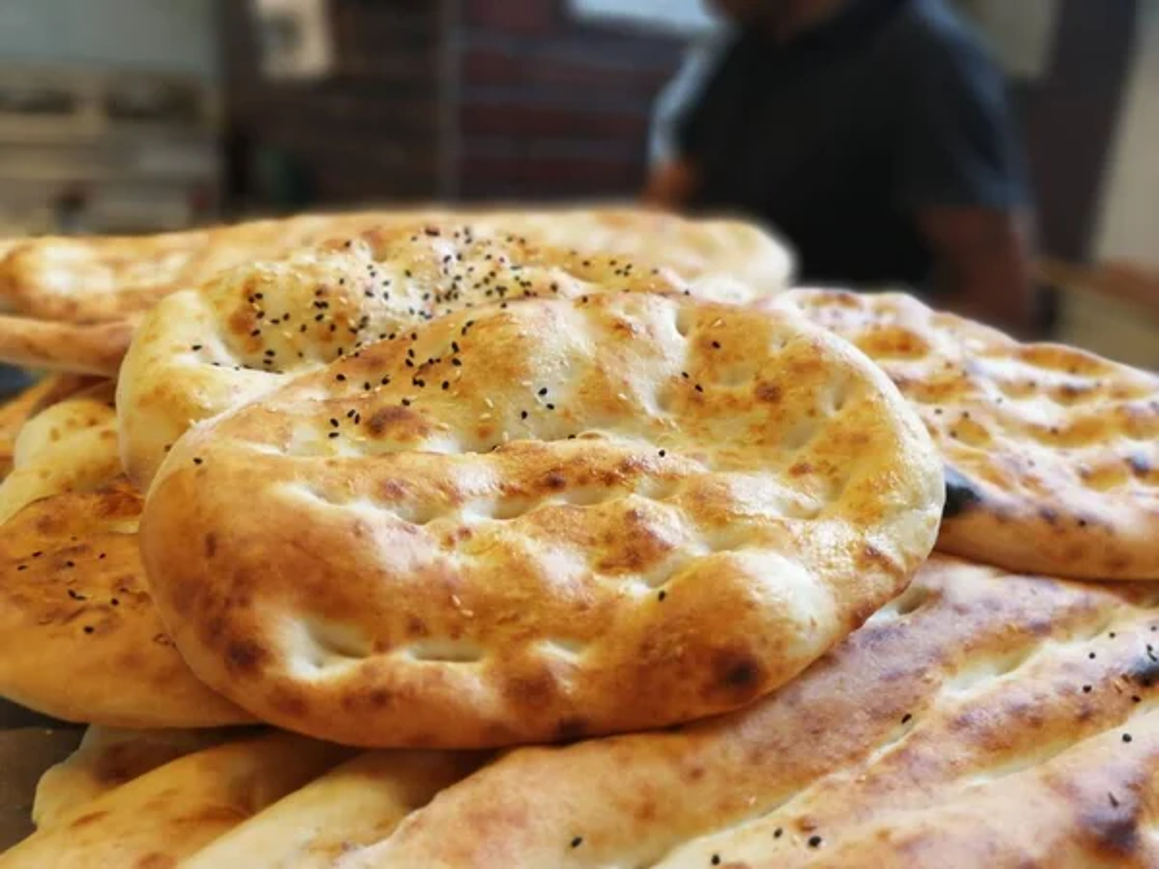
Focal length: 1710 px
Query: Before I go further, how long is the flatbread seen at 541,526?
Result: about 26.0 centimeters
